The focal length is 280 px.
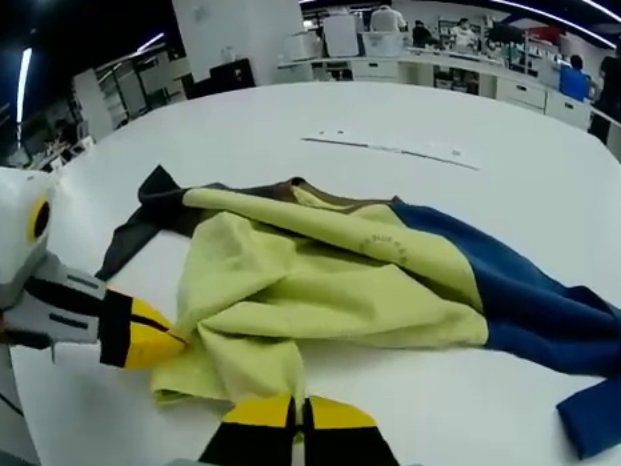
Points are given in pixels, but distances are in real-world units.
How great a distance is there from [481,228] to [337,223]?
156 mm

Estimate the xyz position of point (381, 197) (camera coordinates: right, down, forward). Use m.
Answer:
(0.080, -0.040, 0.307)

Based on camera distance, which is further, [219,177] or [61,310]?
[219,177]

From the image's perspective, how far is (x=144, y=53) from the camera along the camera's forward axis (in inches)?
173.22

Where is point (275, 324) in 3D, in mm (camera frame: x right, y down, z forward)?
(-20, 52, 153)

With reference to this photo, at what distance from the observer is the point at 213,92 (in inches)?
100.68

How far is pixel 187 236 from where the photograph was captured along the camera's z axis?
30.2cm

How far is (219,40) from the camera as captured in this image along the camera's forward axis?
7.495ft

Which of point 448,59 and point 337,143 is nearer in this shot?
point 337,143

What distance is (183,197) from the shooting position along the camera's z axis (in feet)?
0.974

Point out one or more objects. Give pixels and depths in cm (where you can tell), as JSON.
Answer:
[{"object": "white desk", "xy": [477, 112], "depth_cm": 57.1}, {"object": "faint strip", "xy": [383, 148], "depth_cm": 41.5}, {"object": "blue sleeve", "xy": [577, 338]}, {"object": "garment", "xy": [371, 278], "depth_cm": 18.1}]

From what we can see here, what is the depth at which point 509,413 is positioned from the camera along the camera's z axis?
11.5 centimetres

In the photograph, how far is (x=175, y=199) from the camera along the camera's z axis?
0.307 m

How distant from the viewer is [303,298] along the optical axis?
0.587 ft

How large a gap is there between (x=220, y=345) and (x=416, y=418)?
12.3 cm

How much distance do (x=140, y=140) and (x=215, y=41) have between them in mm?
2265

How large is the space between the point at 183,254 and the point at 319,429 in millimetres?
249

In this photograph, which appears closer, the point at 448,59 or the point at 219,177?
the point at 219,177
